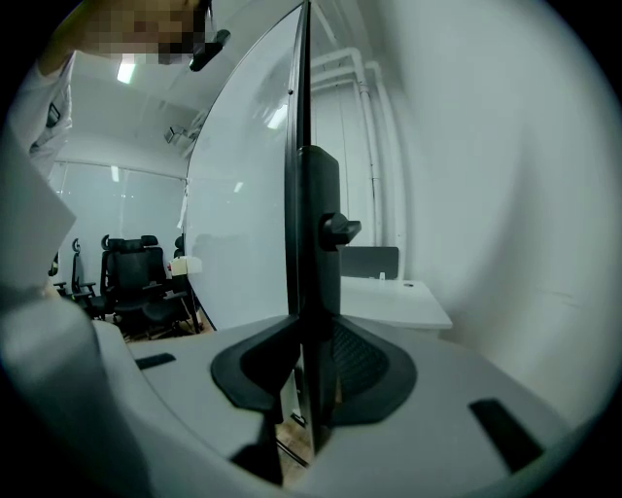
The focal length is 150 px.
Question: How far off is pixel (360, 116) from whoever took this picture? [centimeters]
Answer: About 124 cm.

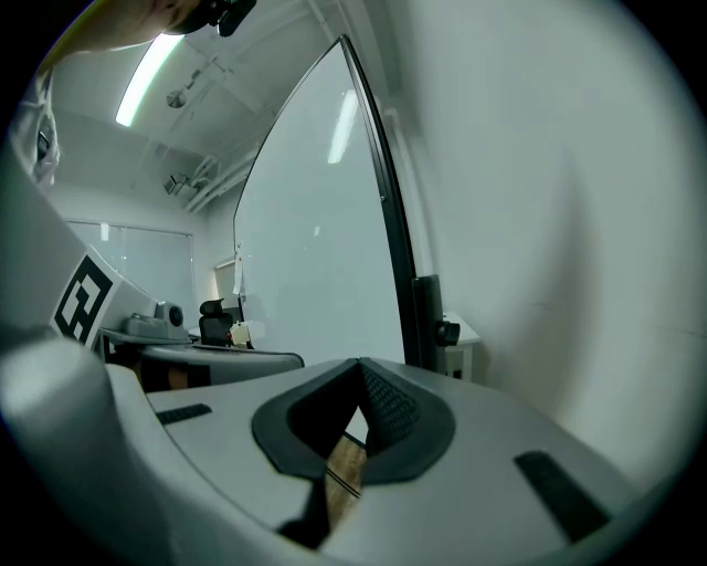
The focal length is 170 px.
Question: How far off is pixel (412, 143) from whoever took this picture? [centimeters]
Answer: About 160 cm.

